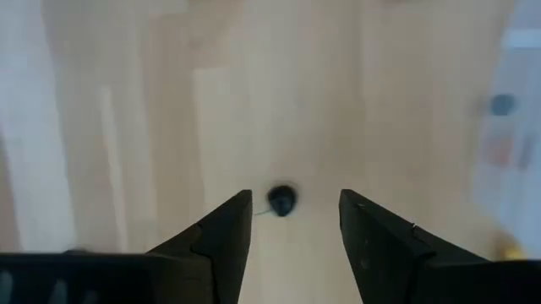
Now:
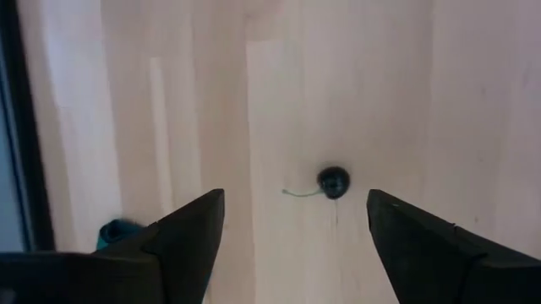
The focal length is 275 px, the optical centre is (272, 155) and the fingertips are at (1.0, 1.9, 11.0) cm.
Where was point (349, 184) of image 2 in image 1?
[297, 201]
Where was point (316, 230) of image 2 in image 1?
[269, 248]
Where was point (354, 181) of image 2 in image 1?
[302, 197]
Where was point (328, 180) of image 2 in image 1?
[277, 198]
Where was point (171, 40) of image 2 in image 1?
[121, 70]
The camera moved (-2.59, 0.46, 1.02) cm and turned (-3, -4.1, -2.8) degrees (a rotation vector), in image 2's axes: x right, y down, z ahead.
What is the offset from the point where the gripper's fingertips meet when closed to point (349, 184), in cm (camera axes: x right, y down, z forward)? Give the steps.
In image 1: (297, 201)
Lens distortion: small
With the camera's turn undone = (297, 201) rotated by (3, 4.1, 2.8) degrees = (315, 188)
Disparity in x = 315 - 349 = -34 px
Pixels from centre = 315 - 272 = 43 px
Depth = (focal length * move right - pixels from centre * move ahead) / disparity = (275 * (-2.59) - 43 * 1.02) / (-34) = (-712.25 - 43.86) / (-34) = -756.11 / (-34) = 22.2 cm
Right of the camera = (x - centre x) * depth / focal length = (349 - 272) * 22.2 / 275 = 6.2 cm
Down from the camera = (y - centre y) * depth / focal length = (184 - 155) * 22.2 / 275 = 2.3 cm
From the fingertips = (right, down, depth) - fingertips = (6.2, 2.3, 22.2) - (1.0, 1.9, 11.0) = (5.2, 0.4, 11.2) cm
Is that point where the fingertips would close? no
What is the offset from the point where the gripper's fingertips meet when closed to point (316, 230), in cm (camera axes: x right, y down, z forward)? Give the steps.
In image 1: (269, 248)
Lens distortion: small
With the camera's turn undone = (269, 248) rotated by (3, 4.1, 2.8) degrees = (284, 233)
Disparity in x = 284 - 316 = -32 px
Pixels from centre = 284 - 272 = 12 px
Depth = (focal length * move right - pixels from centre * move ahead) / disparity = (275 * (-2.59) - 12 * 1.02) / (-32) = (-712.25 - 12.24) / (-32) = -724.49 / (-32) = 22.6 cm
Right of the camera = (x - centre x) * depth / focal length = (316 - 272) * 22.6 / 275 = 3.6 cm
Down from the camera = (y - centre y) * depth / focal length = (230 - 155) * 22.6 / 275 = 6.2 cm
From the fingertips = (right, down, depth) - fingertips = (3.6, 6.2, 22.6) - (1.0, 1.9, 11.0) = (2.6, 4.3, 11.6) cm
Is that point where the fingertips would close? no
